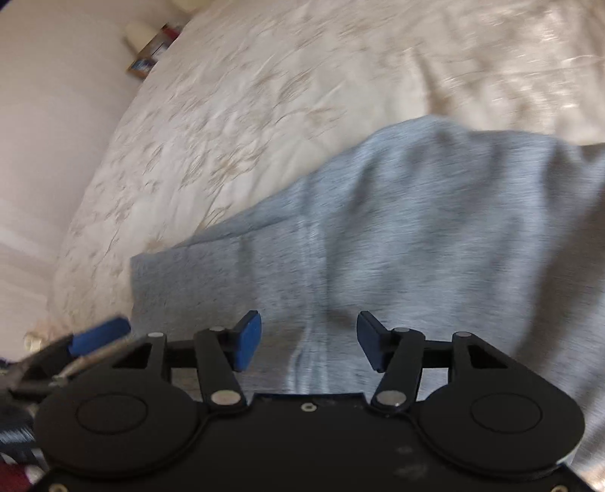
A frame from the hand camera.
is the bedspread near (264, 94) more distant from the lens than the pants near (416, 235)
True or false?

true

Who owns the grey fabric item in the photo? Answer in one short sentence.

I can't tell from the photo who owns it.

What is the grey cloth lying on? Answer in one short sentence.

The grey cloth is lying on a cream patterned bedspread.

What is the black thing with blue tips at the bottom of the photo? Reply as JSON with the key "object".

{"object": "gripper"}

